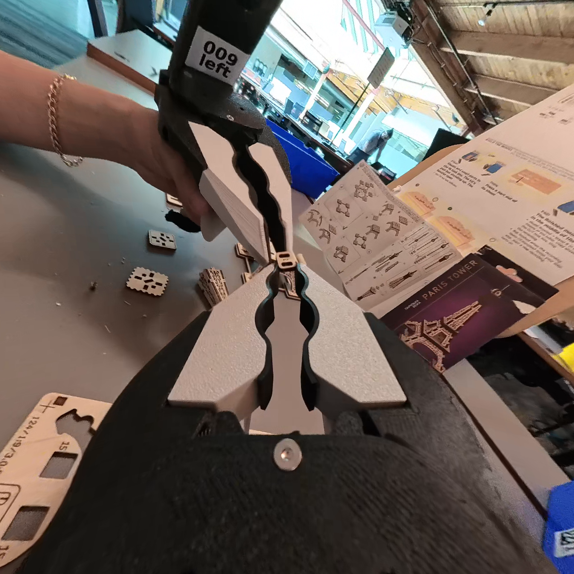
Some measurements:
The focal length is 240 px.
Operator: Of the two, the point at x=454, y=1 and the point at x=445, y=359, which one is farther back?
Robot: The point at x=454, y=1 is further away.
Operator: Of the two, the point at x=146, y=298 and the point at x=346, y=2, which one is farther back?
Robot: The point at x=346, y=2 is further away.
Operator: Of the two, the point at x=258, y=338 and the point at x=163, y=76, which one is farther back?
Robot: The point at x=163, y=76 is further away.
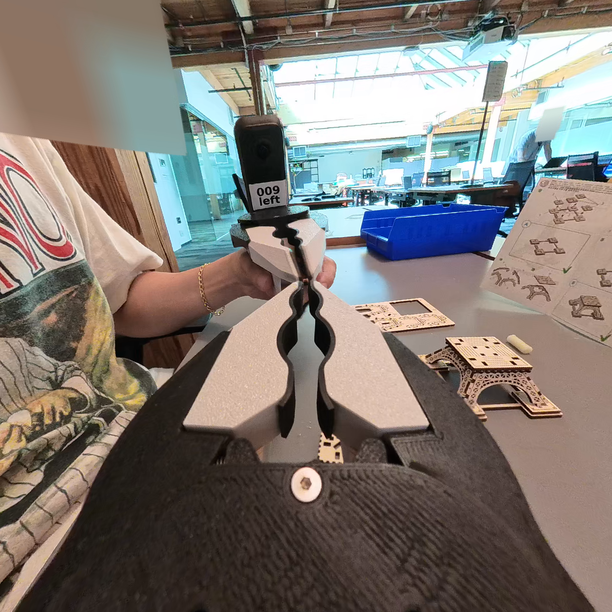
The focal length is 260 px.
Operator: Of the two, the point at x=347, y=459 and the point at x=533, y=58, which one is farther back?
Robot: The point at x=533, y=58 is further away.
Operator: Of the two, the point at x=451, y=344 and the point at x=485, y=306, which one is farther back?
Robot: The point at x=485, y=306 is further away.
Operator: Of the two, the point at x=100, y=251 and the point at x=452, y=374, which one is farther back?
Robot: The point at x=100, y=251 is further away.
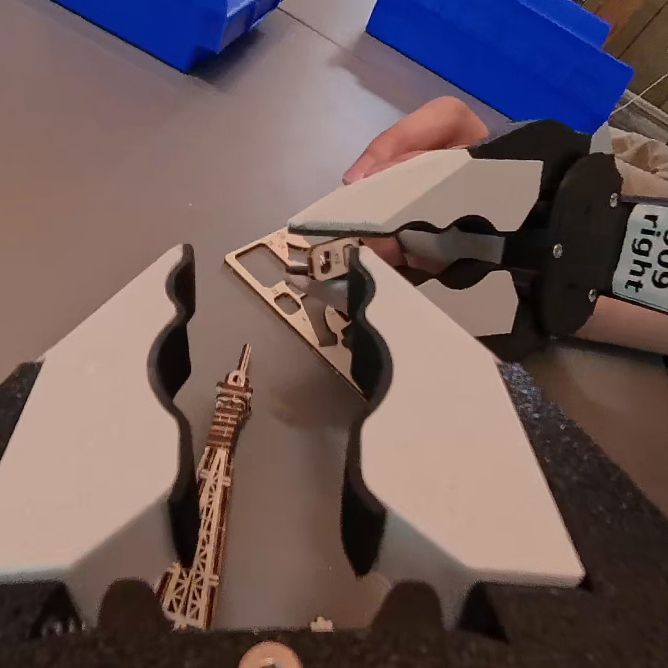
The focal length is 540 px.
Operator: Of the two, the point at x=663, y=210 and the point at x=604, y=2, which one is farther back?
Robot: The point at x=604, y=2 is further away.
Operator: Of the two, the point at x=355, y=498 and the point at x=178, y=352, which one is farther back?
Robot: The point at x=178, y=352 is further away.
Operator: Of the two, the point at x=207, y=81 and the point at x=444, y=507, which one is farther back?
Robot: The point at x=207, y=81 is further away.
